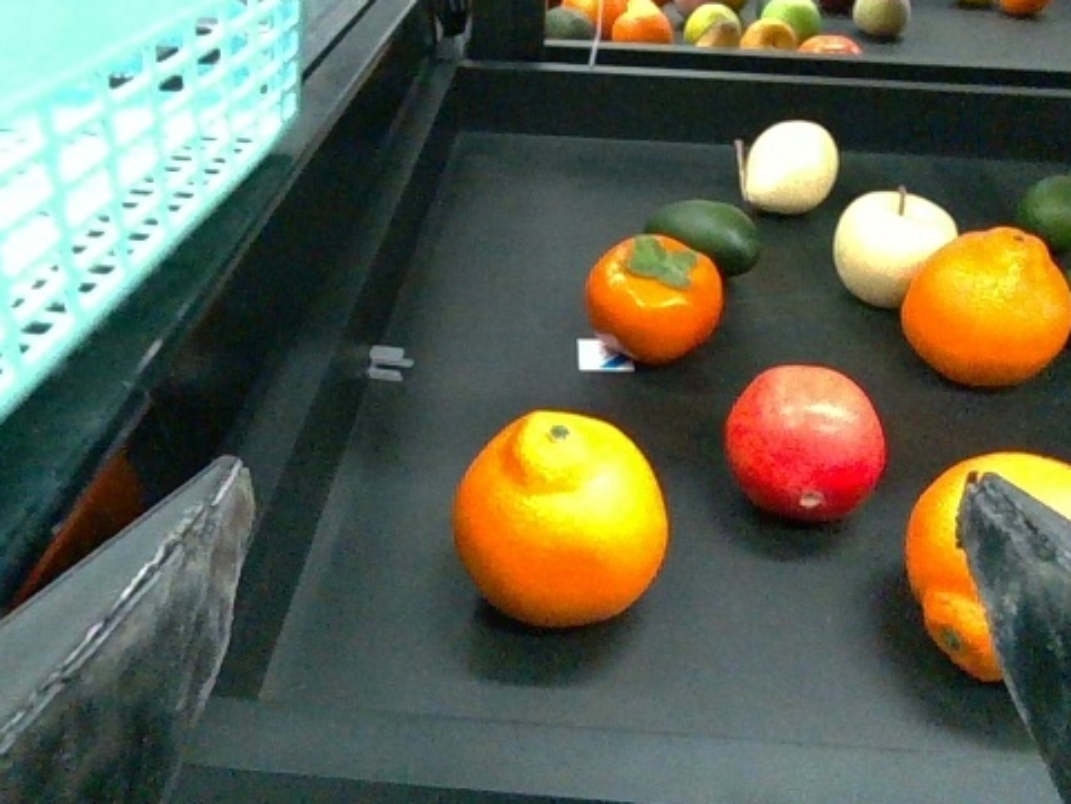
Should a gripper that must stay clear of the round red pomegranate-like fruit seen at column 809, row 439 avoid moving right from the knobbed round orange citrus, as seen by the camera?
yes
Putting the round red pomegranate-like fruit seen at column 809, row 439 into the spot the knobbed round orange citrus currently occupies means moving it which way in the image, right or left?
left
